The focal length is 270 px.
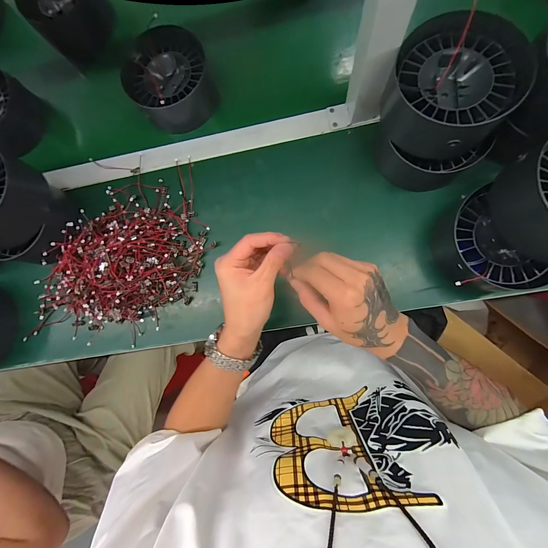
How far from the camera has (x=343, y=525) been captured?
7.15 inches

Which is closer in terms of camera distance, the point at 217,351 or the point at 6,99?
the point at 217,351

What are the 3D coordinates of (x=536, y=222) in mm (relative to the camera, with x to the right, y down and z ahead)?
(318, -62, 323)

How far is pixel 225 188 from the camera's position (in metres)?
0.435

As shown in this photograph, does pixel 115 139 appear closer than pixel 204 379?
No

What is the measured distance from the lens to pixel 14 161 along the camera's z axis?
1.245ft

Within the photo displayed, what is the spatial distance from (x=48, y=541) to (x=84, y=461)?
5.98 inches

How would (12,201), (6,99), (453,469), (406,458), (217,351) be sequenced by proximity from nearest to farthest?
(453,469) < (406,458) < (217,351) < (12,201) < (6,99)

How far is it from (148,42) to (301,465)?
25.01 inches

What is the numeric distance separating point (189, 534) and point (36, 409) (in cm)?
69.4

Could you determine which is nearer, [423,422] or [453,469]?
[453,469]

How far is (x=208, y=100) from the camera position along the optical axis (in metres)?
0.484

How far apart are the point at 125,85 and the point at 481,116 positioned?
0.502 meters

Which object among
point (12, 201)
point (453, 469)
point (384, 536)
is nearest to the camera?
point (384, 536)

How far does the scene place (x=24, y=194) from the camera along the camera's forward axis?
374mm

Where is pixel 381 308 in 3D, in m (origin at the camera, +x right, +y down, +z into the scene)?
(0.101, 0.032, 0.250)

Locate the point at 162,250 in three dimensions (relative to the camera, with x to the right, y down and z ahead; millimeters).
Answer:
(-177, -37, 425)

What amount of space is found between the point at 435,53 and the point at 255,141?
26.3cm

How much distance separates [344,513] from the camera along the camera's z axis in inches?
7.48

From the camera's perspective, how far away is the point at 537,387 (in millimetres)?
884

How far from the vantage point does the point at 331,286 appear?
0.791ft

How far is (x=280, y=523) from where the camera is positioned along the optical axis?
0.190 meters

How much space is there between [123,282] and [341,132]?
1.358 ft
